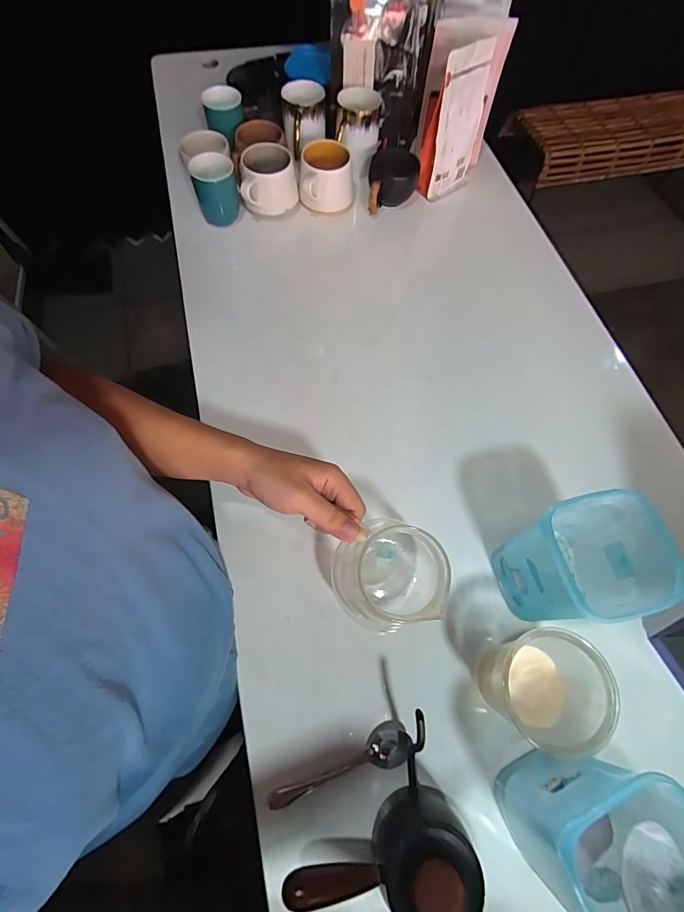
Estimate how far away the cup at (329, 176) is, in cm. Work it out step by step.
Edges: (325, 138), (325, 214)
Real size across the view ≈ 12.2 cm
Apparent size = 214 − 138 = 76 px
Focal length ≈ 420 px
Depth = focal length × real size ÷ apparent size = 420 × 12.2 ÷ 76 = 67.4 cm
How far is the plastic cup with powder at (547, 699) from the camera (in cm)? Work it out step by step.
Edges: (478, 691), (619, 691)
Real size across the view ≈ 12.6 cm
Apparent size = 619 − 478 = 141 px
Depth = focal length × real size ÷ apparent size = 420 × 12.6 ÷ 141 = 37.5 cm
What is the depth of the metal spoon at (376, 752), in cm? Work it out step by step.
Edges: (274, 810), (405, 729)
Real size across the view ≈ 14.2 cm
Apparent size = √((405 − 274)² + (810 − 729)²) = 154 px
Depth = focal length × real size ÷ apparent size = 420 × 14.2 ÷ 154 = 38.7 cm
